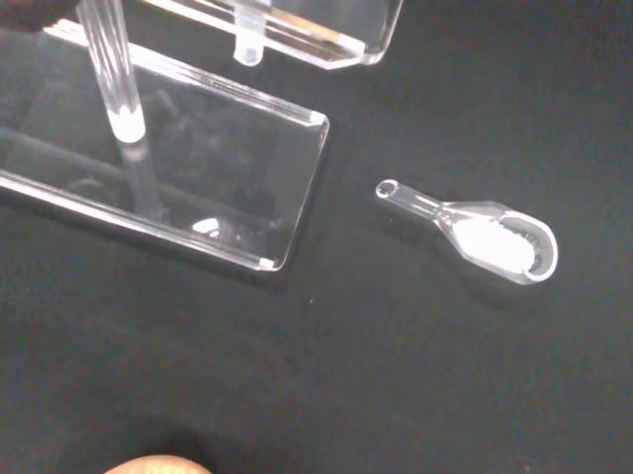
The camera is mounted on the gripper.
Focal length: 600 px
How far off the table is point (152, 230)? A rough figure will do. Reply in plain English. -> Its height is 0cm.
